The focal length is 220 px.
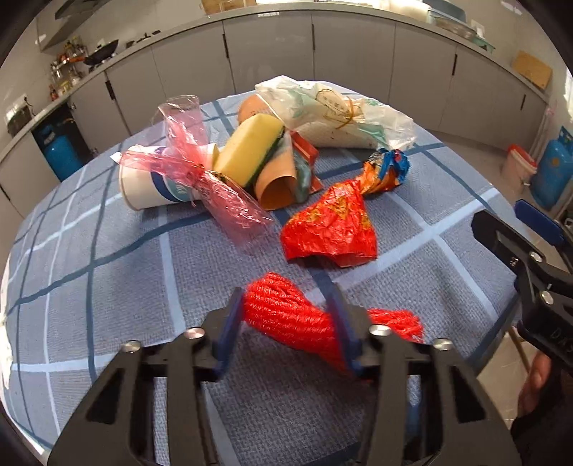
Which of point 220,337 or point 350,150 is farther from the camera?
point 350,150

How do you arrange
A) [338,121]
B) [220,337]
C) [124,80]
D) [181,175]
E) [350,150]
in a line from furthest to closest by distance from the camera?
[124,80] > [350,150] > [338,121] > [181,175] > [220,337]

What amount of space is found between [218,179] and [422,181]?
0.671ft

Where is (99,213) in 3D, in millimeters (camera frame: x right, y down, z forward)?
(-245, -29, 217)

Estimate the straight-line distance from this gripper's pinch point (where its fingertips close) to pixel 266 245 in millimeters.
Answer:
48

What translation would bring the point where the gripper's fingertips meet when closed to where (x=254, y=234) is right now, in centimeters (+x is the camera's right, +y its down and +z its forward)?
(-2.0, -3.5, 2.1)

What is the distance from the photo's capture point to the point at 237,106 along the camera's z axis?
0.34 m

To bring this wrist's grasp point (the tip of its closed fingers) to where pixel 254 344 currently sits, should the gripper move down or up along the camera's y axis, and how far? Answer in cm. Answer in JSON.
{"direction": "down", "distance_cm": 3.2}

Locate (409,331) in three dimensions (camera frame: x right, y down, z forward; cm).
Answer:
(6.2, 4.8, 9.0)

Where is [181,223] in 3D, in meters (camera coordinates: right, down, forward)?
(-0.093, -0.011, 0.185)

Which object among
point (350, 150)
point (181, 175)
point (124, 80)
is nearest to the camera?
point (181, 175)

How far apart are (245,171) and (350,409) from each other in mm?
185

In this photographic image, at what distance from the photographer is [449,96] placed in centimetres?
85.0

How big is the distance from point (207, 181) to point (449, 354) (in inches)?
6.75

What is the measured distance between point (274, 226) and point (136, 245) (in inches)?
5.26

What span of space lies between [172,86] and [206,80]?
210 mm

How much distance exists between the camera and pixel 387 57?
0.77m

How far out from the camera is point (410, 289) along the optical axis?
13.4cm

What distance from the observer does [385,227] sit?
0.17 meters

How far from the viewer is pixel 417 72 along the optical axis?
0.79m

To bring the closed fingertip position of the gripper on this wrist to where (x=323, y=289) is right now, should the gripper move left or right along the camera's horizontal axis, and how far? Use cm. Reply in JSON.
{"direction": "right", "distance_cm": 2.6}

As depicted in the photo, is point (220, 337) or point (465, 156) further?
point (465, 156)

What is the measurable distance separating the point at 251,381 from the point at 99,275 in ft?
0.59

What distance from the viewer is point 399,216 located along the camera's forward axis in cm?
17.4

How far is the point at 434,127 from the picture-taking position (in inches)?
41.49

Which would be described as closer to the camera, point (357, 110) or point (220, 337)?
point (220, 337)

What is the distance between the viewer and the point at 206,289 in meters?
0.15
